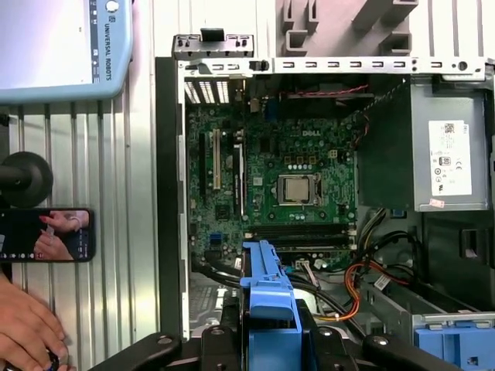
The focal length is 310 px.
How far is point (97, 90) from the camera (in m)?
0.420
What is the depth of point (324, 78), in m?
0.302
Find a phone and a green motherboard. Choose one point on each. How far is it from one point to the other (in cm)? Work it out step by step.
Phone: pixel (59, 233), depth ≈ 44.2 cm
Green motherboard: pixel (275, 178), depth ≈ 44.8 cm
Offset across the image ≈ 32.6 cm
Depth offset = 44.8 − 44.2 = 0.6 cm
Total distance = √(offset across the image² + depth offset²) = √(32.6² + 0.6²) = 32.6 cm
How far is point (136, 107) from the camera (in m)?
0.460
